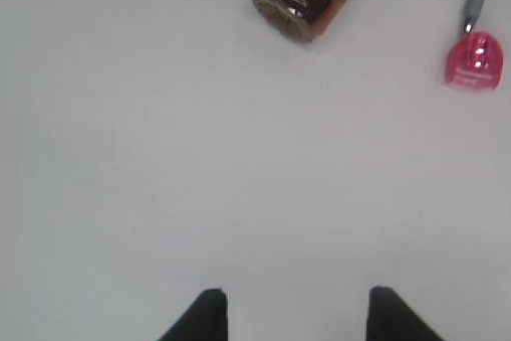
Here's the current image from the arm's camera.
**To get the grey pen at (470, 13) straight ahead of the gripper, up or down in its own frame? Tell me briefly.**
Move the gripper up.

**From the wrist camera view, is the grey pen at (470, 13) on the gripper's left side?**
nope

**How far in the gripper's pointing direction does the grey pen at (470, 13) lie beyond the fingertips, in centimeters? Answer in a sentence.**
Projected onto the approach axis, the distance from the fingertips to the grey pen at (470, 13) comes to 28.9 cm.

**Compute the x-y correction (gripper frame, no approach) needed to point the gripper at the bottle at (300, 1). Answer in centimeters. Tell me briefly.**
The gripper should go 0.4 cm right and 7.4 cm up.

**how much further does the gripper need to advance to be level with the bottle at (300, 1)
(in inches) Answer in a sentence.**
Projected onto the approach axis, the distance from the fingertips to the bottle at (300, 1) comes to 9.5 in.

